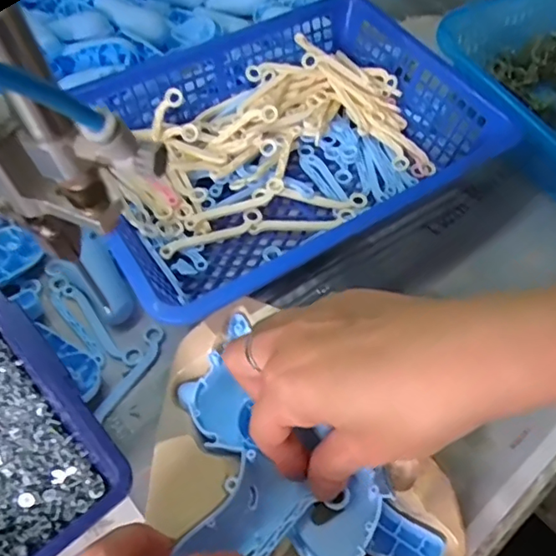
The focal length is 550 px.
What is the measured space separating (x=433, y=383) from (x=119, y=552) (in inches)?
5.39

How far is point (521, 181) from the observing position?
43.5 cm

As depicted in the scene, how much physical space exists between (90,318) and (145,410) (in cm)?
7.5

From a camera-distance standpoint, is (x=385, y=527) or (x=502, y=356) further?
(x=385, y=527)

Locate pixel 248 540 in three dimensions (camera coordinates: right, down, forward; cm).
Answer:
(-1.5, 13.1, 27.7)

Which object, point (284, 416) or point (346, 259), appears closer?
point (284, 416)

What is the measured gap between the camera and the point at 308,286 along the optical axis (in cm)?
39.3

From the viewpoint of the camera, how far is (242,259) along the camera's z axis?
399 mm

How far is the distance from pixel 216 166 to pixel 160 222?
0.062m

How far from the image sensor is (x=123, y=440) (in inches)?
13.06

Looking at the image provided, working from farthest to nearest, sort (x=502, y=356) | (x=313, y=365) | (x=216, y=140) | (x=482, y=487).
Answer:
(x=216, y=140) > (x=482, y=487) > (x=313, y=365) > (x=502, y=356)

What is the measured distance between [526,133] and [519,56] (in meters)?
0.150

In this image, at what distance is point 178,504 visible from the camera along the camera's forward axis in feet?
0.871

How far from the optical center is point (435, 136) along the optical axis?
17.66 inches

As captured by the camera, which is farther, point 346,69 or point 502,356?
point 346,69

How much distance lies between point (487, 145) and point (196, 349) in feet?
0.875

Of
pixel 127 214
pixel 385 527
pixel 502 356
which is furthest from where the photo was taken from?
pixel 127 214

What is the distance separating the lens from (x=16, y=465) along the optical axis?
0.982 ft

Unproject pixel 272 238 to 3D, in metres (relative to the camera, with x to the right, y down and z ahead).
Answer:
(-0.004, -0.029, 0.408)

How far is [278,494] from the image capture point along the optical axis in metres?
0.292

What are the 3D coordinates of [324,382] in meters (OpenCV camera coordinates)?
(0.018, 0.041, 0.216)

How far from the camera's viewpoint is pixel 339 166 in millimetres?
446

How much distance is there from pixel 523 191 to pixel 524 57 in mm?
147
